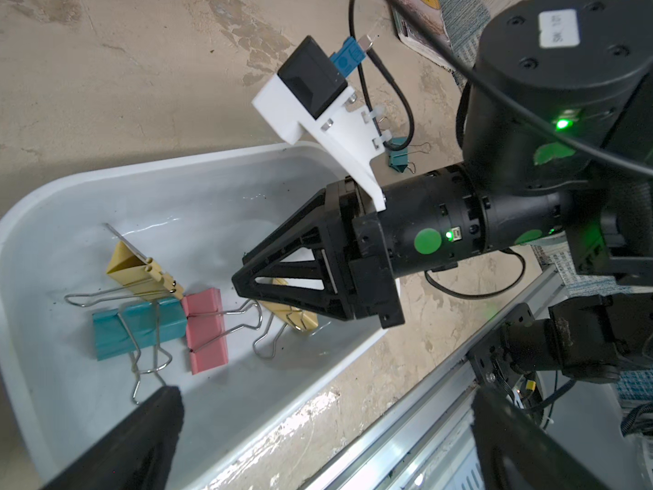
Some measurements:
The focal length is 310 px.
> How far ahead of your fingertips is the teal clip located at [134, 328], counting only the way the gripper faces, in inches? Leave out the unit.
3.2
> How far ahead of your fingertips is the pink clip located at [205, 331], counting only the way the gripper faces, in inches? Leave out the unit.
4.0
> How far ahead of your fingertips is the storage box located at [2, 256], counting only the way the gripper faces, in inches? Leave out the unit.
2.1
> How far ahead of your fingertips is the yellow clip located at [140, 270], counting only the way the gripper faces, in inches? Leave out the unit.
3.2
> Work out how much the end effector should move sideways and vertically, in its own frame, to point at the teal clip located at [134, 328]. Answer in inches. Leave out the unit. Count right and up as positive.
[-4.8, -2.0]
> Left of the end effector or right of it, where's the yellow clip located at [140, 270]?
left
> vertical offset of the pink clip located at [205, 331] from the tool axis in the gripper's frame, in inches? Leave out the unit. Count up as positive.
-2.8
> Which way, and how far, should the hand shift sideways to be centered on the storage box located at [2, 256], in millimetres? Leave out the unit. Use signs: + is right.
-145
